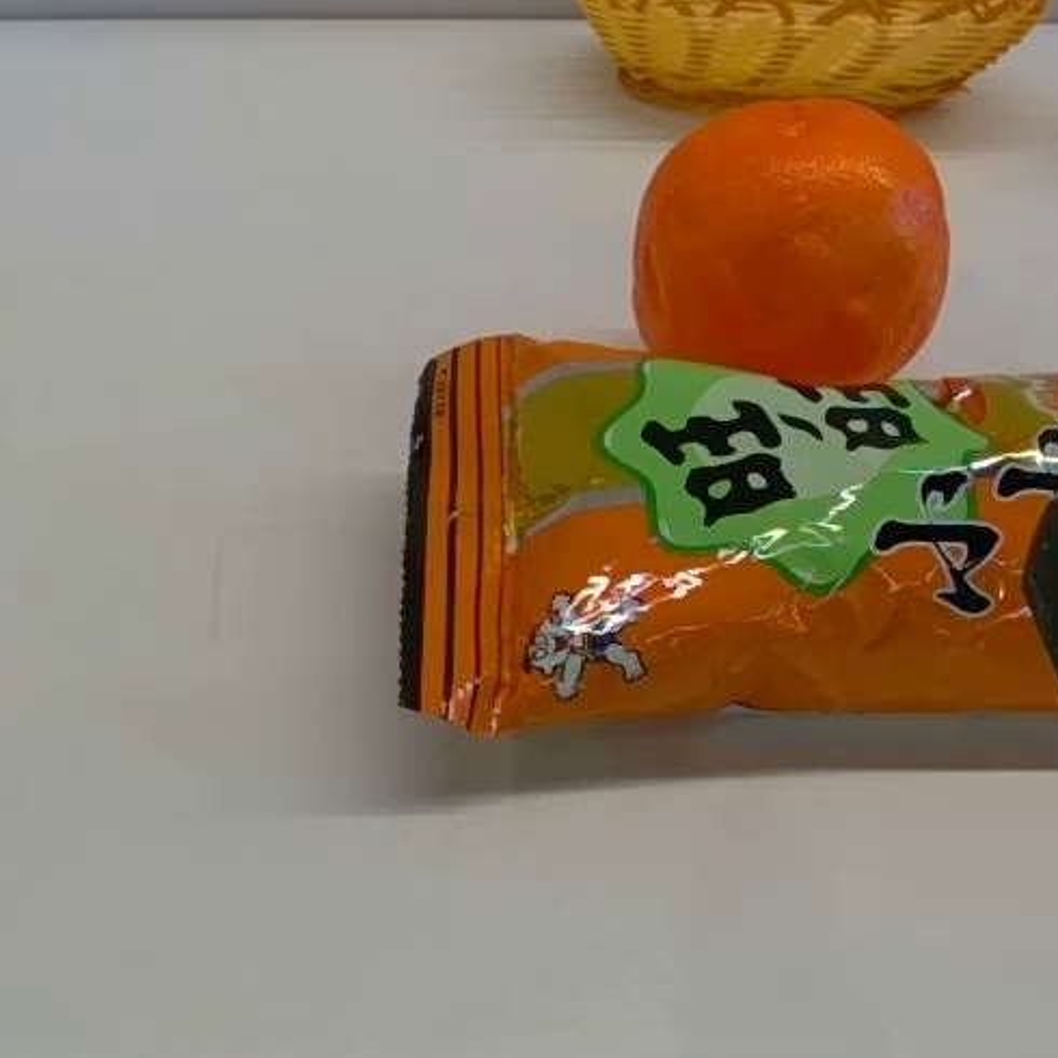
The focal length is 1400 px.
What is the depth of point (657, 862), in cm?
25.4
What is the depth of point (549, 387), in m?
0.296
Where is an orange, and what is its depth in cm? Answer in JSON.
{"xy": [791, 240], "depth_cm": 31.2}
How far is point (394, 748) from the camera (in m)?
0.274
